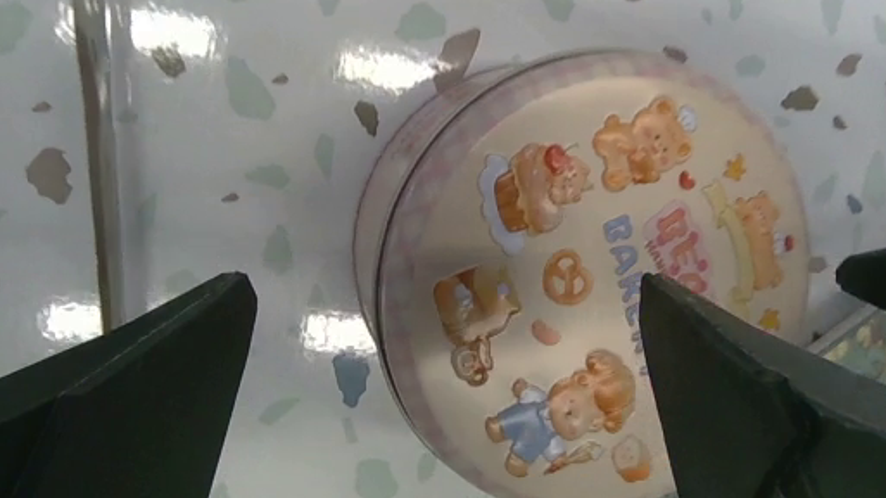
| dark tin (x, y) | no dark tin visible |
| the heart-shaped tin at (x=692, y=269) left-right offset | heart-shaped tin not found |
